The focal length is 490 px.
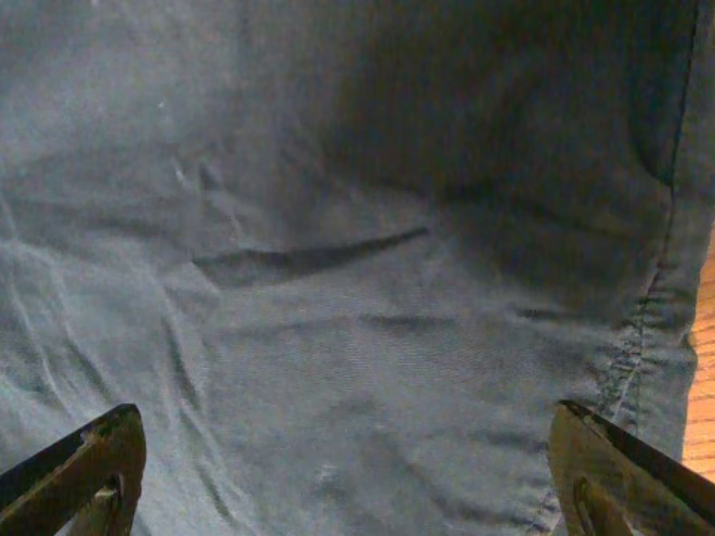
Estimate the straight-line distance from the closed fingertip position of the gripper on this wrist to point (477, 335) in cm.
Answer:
6.4

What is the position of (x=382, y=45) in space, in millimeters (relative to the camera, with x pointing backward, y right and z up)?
(-135, 7, 62)

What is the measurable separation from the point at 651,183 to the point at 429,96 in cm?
6.2

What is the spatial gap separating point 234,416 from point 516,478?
94 millimetres

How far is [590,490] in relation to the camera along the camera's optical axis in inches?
3.00

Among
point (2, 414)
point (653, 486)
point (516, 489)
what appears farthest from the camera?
point (2, 414)

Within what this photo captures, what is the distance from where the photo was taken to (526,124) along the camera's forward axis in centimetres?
13.2

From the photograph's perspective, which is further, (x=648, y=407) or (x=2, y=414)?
(x=2, y=414)

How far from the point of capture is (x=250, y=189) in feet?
0.499

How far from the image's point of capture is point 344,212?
0.485ft

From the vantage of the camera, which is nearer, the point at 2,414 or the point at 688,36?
the point at 688,36

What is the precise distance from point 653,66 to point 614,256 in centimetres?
4.9

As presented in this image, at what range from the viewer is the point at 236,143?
0.494ft

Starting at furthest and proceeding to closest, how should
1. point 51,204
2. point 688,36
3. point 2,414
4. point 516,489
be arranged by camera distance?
point 2,414, point 51,204, point 516,489, point 688,36

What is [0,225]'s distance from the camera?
17.9 cm

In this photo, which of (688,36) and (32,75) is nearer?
(688,36)

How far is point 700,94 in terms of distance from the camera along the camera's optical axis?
12.0 cm

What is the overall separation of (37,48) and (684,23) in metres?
0.193

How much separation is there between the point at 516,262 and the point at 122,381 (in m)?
0.146

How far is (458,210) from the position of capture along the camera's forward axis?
14.0 centimetres

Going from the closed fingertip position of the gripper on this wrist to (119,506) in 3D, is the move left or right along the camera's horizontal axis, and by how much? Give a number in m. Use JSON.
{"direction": "left", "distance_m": 0.040}

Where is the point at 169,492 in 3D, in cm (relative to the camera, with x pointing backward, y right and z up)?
(-18.2, -7.2, -8.6)

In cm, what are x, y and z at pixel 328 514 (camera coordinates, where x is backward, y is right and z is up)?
(-16.9, -1.0, -8.6)

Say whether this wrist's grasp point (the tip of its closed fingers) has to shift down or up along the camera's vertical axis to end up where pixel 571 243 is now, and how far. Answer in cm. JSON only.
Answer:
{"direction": "up", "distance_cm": 4.1}

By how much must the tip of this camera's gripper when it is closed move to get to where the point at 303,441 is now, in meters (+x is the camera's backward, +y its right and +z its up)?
(-0.070, -0.016, -0.025)

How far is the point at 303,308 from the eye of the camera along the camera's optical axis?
156 millimetres
